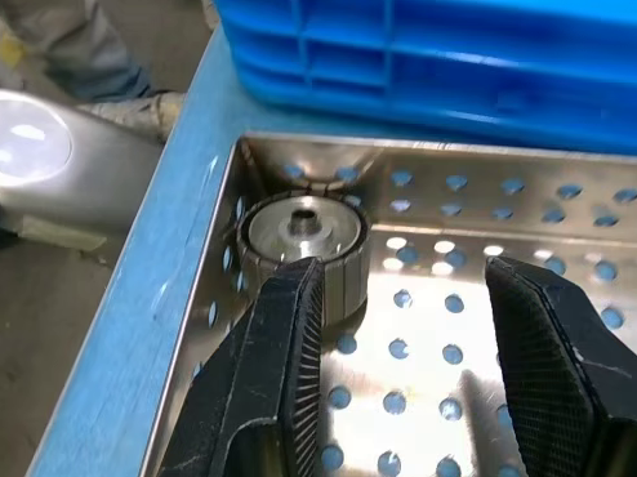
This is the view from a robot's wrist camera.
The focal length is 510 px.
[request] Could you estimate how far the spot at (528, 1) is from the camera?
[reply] It's about 0.110m away.
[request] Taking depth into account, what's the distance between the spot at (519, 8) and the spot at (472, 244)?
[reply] It comes to 0.067m.
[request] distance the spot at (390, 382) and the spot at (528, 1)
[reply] Looks like 0.097m.
